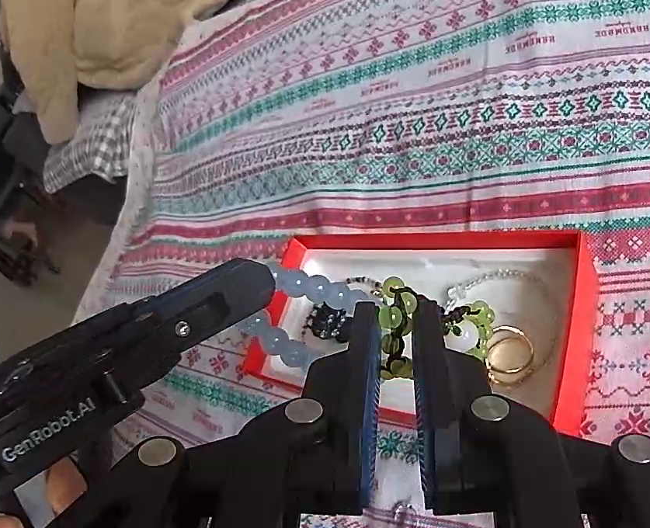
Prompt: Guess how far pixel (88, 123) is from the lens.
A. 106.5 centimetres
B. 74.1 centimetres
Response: A.

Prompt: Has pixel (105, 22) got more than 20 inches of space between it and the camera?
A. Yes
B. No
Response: A.

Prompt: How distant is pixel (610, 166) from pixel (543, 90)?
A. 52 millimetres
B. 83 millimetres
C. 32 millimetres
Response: B.

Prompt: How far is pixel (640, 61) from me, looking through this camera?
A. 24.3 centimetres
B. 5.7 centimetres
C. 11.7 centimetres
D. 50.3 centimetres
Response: A.

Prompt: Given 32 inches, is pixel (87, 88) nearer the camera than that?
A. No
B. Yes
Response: A.

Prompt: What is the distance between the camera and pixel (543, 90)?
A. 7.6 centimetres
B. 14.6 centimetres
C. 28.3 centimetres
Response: C.

